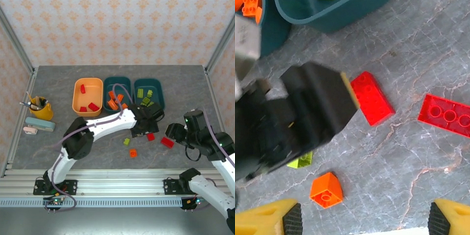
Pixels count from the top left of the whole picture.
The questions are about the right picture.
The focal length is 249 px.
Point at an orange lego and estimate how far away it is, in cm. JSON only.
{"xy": [326, 190], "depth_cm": 31.7}
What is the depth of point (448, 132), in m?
0.285
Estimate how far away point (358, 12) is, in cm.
31.0
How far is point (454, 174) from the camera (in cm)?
28.1
